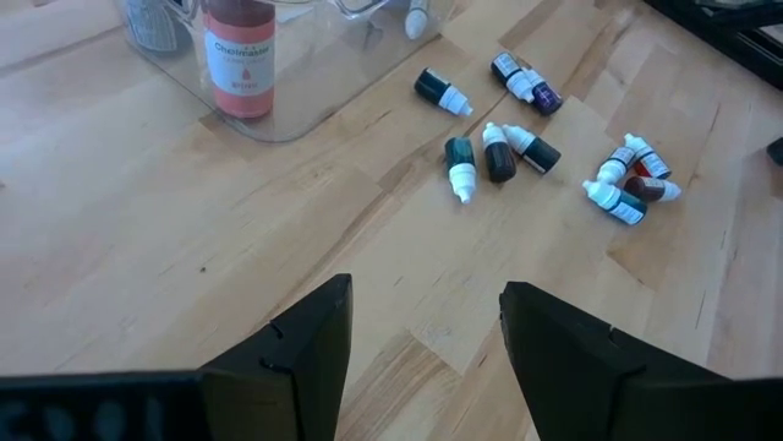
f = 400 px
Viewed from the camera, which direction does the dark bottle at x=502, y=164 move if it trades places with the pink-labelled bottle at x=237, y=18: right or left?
left
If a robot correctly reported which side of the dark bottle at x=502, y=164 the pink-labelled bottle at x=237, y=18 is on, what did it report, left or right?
left
